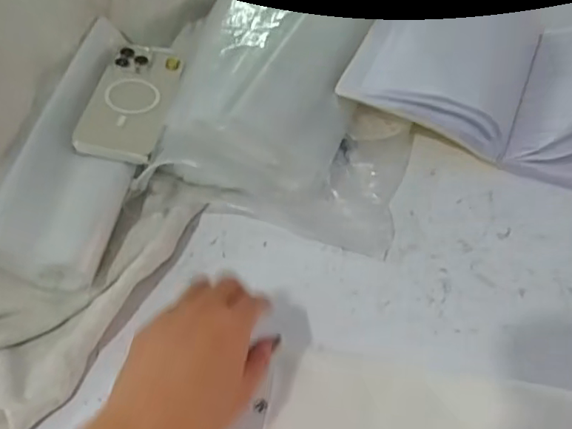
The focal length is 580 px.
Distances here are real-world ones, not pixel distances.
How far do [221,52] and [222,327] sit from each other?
13.31 inches

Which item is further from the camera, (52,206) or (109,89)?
(109,89)

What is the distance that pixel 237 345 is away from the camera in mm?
330

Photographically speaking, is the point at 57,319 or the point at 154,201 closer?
the point at 57,319

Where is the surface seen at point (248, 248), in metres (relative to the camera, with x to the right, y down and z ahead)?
(-0.034, 0.030, 0.525)

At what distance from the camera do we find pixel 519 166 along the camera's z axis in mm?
556

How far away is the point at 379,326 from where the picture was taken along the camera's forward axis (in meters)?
0.46

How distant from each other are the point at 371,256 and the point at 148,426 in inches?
10.58

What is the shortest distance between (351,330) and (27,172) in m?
0.30

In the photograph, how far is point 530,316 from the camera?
0.47m

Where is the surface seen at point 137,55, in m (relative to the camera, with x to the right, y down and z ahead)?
(-0.156, -0.168, 0.608)

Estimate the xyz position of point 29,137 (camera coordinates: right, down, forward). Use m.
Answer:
(-0.228, -0.068, 0.511)

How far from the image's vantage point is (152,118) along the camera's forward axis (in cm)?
55.4

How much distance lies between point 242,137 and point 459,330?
0.802ft

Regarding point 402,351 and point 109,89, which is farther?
point 109,89

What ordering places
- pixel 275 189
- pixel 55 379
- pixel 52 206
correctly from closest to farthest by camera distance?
1. pixel 55 379
2. pixel 52 206
3. pixel 275 189

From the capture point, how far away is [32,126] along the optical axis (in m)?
0.52

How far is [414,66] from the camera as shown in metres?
0.58

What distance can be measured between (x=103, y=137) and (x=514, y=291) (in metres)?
0.38

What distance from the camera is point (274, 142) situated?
524 millimetres

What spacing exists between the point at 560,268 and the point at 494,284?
0.06 metres

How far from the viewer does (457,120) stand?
551mm

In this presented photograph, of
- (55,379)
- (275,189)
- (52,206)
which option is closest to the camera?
(55,379)
